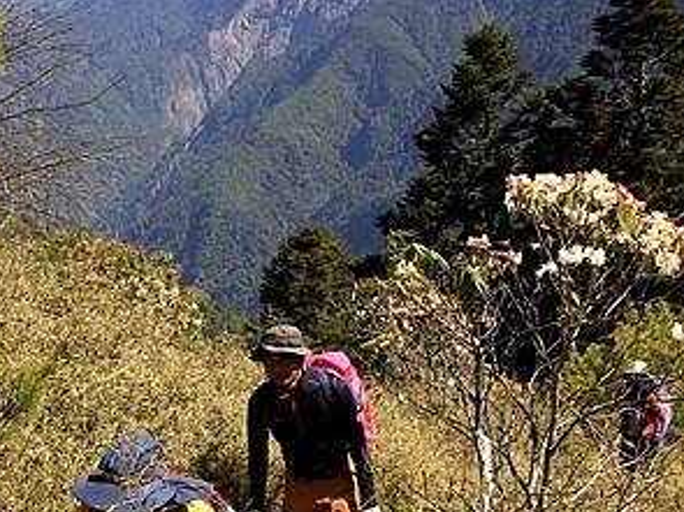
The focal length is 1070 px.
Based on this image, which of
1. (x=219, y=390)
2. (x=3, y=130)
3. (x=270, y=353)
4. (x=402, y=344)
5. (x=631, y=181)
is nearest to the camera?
(x=270, y=353)

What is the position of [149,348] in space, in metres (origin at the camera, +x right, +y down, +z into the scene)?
(-1.43, 0.69, 7.98)

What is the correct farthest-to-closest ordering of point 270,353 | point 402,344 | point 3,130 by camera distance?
point 3,130, point 402,344, point 270,353

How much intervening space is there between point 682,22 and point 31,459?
24211 mm

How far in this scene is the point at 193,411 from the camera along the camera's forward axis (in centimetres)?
697

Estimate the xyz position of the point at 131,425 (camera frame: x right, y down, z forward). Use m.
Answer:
(-1.30, 1.04, 6.60)

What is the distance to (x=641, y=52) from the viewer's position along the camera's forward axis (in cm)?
2656

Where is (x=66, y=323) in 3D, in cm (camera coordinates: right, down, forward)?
(-195, 48, 763)

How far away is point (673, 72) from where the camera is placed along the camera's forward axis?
26.8 metres

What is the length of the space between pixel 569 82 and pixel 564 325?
22.9m

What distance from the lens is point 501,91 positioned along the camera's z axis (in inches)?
1142

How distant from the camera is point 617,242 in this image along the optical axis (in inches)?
219

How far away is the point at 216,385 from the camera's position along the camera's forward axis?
7715 millimetres

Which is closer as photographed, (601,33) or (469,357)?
(469,357)

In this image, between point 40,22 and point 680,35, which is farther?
point 680,35

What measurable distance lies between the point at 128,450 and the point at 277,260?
33620 mm

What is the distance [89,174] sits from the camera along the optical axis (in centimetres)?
1113

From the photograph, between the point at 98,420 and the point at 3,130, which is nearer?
the point at 98,420

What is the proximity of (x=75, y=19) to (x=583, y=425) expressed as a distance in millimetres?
7173

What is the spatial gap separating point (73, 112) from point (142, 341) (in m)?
4.25

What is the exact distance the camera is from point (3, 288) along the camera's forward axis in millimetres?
7922

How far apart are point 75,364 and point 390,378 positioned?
2184mm

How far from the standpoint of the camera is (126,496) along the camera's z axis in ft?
13.2
